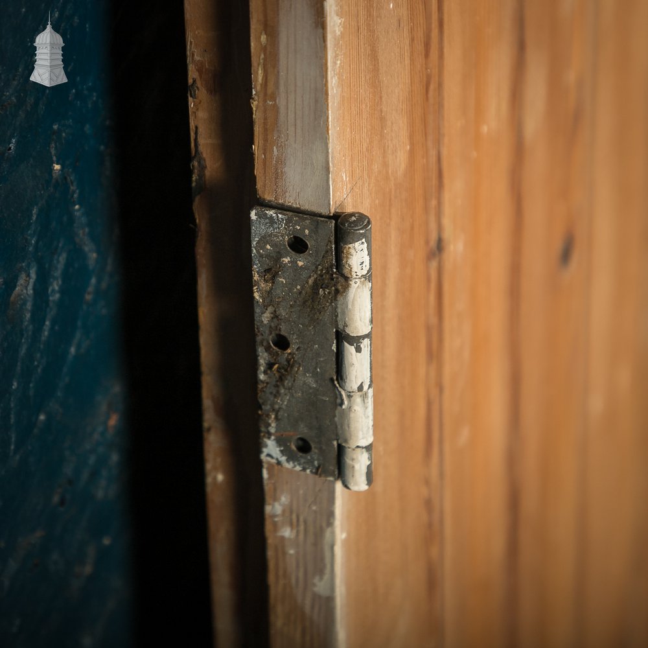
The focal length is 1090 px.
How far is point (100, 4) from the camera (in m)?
0.332
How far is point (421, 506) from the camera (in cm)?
38.2
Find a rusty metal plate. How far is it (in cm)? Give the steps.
Position in the image: (295, 339)
Edges: (289, 212), (304, 471)
Size in the image = √((304 − 289)² + (471 − 212)²) = 259 px
Actual size ≈ 7.3 cm
Depth = focal length × actual size ÷ size in the image = 1090 × 7.3 ÷ 259 = 30.7 cm
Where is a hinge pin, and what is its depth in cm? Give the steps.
Position in the image: (354, 352)
Edges: (354, 212), (356, 488)
Size in the image = √((356 − 354)² + (488 − 212)²) = 276 px
Actual size ≈ 7.7 cm
Depth = focal length × actual size ÷ size in the image = 1090 × 7.7 ÷ 276 = 30.4 cm
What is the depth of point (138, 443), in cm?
38.0
